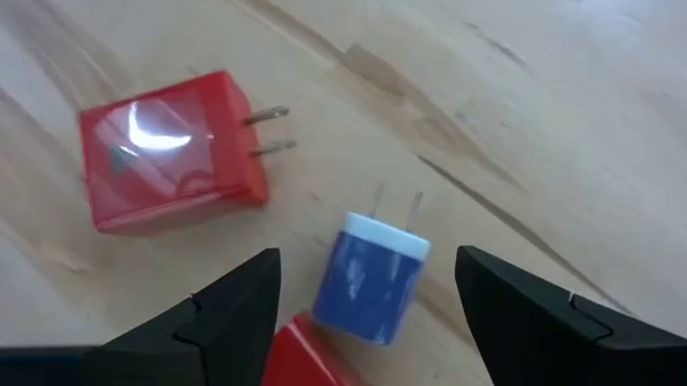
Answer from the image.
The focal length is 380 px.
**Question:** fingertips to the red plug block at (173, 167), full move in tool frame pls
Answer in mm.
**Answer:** Move 68mm left, 23mm up and 30mm forward.

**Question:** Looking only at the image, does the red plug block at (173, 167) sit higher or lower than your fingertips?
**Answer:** The red plug block at (173, 167) is higher in the image.

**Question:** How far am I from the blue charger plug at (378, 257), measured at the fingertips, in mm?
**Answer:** The blue charger plug at (378, 257) is 15mm away.

